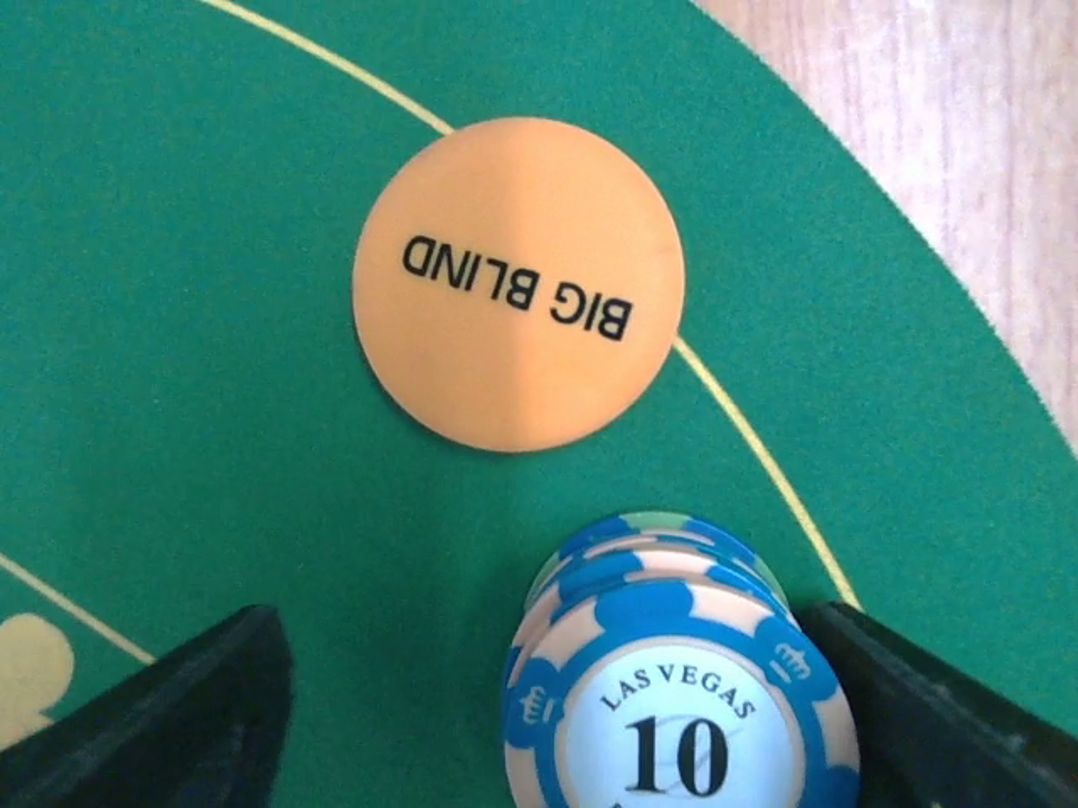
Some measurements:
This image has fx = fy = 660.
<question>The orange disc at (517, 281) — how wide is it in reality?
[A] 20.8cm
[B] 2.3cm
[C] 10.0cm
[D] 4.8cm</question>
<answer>[D]</answer>
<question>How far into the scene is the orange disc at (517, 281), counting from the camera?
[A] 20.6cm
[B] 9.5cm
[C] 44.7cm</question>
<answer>[B]</answer>
